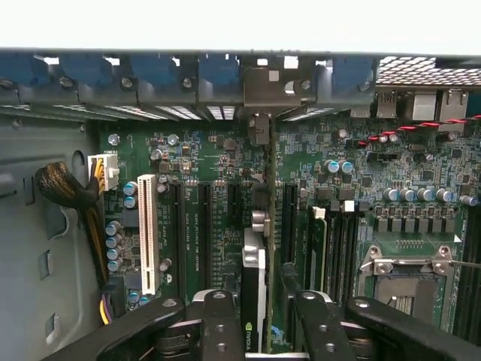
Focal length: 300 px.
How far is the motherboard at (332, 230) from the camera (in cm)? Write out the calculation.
Physical size ≈ 27.6 cm
Opposite edges: (106, 240), (466, 225)
Size in pixels = √((466 - 106)² + (240 - 225)²) = 360 px
Distance from the camera = focal length · physical size / size in pixels = 300 · 27.6 / 360 = 23.0 cm
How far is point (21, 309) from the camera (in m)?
0.146
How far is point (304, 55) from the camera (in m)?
0.065
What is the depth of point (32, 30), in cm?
6.0
